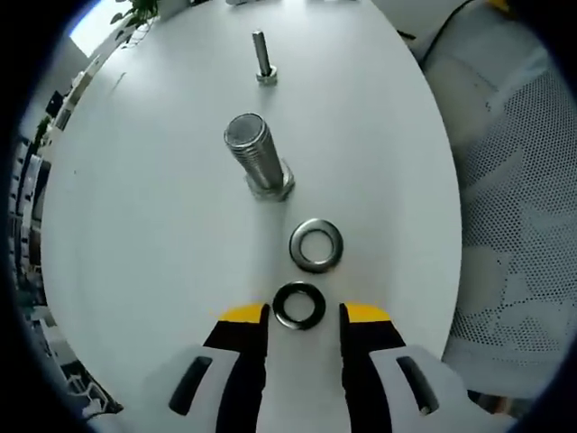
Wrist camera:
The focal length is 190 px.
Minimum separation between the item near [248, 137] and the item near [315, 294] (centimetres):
5.7
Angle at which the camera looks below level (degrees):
81
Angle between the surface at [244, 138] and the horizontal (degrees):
4
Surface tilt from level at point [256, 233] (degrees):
0
